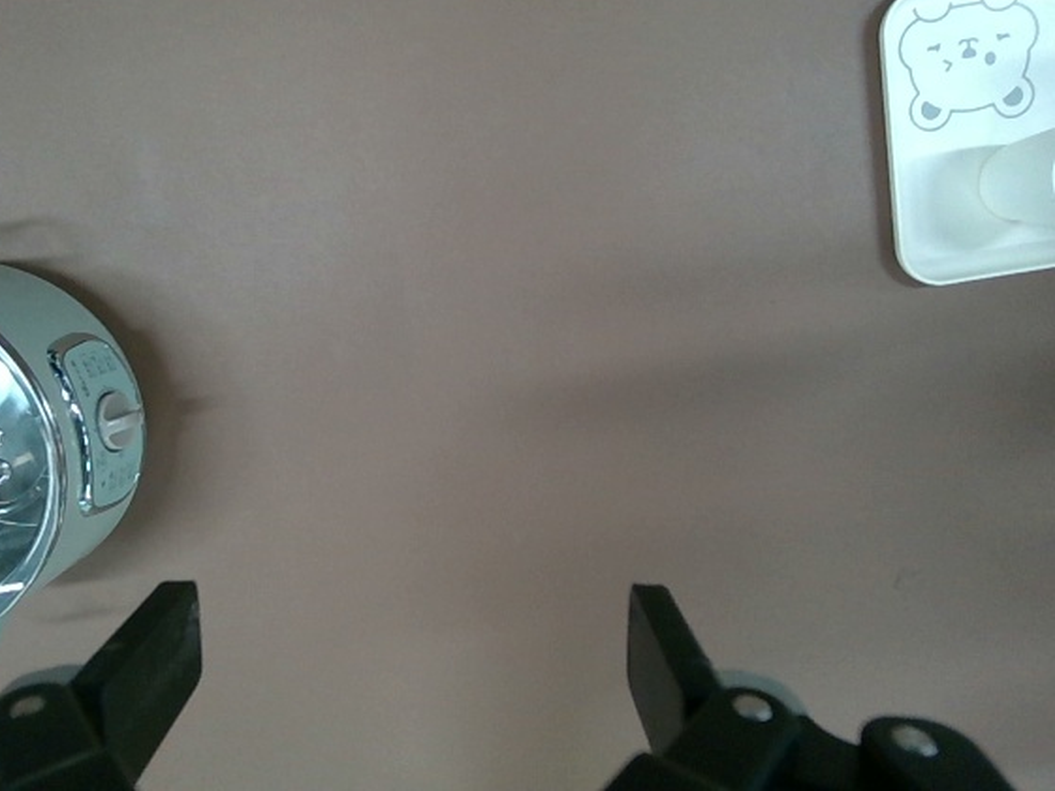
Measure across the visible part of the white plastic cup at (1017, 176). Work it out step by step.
Real span ≈ 5.8 cm
Opposite edges: (1017, 141), (1017, 220)
Span in pixels = 220 - 141 = 79 px
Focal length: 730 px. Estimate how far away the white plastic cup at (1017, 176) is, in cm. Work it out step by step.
Depth = focal length * real span / span in pixels = 730 * 5.8 / 79 = 53.6 cm
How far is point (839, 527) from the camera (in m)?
0.592
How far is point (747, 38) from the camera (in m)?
0.542
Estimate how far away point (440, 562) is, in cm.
59.4
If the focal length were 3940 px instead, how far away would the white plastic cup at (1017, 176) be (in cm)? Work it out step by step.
Depth = focal length * real span / span in pixels = 3940 * 5.8 / 79 = 289.3 cm
